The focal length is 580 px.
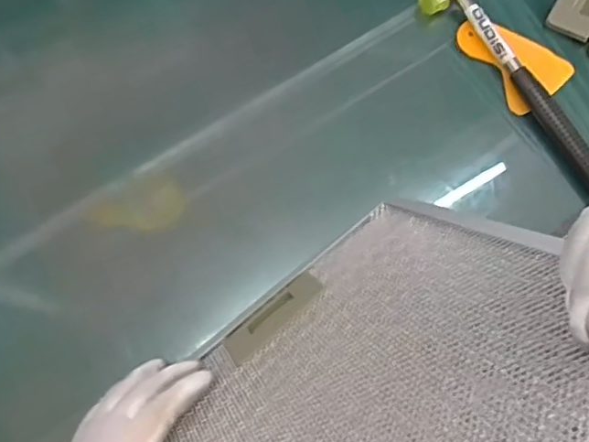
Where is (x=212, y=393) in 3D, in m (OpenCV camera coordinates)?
(-0.056, 0.123, 0.404)

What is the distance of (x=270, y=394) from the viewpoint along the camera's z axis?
1.205 feet

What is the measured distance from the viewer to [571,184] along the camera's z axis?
497mm

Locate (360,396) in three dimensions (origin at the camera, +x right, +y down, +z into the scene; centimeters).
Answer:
(3.9, 10.1, 31.9)

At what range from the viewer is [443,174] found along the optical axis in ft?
3.535

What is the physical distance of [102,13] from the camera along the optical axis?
0.721m

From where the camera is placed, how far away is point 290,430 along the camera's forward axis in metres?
0.333

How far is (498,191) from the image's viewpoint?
50.0 cm

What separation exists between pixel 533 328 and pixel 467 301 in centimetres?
5.1

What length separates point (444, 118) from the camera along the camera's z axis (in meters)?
1.037

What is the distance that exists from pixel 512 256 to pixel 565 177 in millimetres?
225

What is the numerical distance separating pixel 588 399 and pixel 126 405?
1.001 ft

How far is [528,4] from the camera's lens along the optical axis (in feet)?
2.578

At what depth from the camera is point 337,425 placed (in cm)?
31.4

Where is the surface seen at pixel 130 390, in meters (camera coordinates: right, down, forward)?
(-0.116, 0.124, 0.421)
